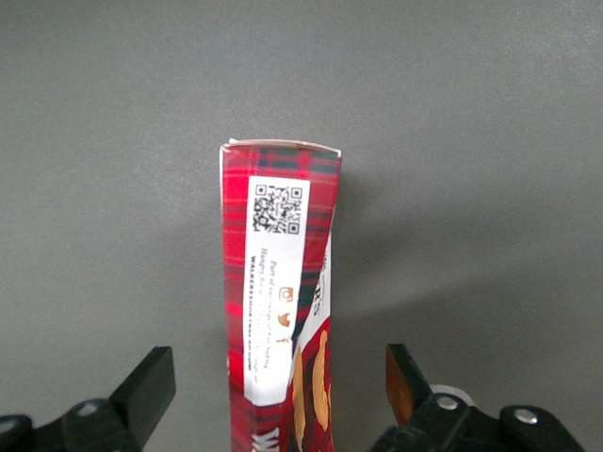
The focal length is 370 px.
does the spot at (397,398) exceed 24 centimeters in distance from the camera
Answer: no
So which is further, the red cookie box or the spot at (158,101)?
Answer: spot at (158,101)
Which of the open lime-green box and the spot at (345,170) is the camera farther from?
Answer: not in the image
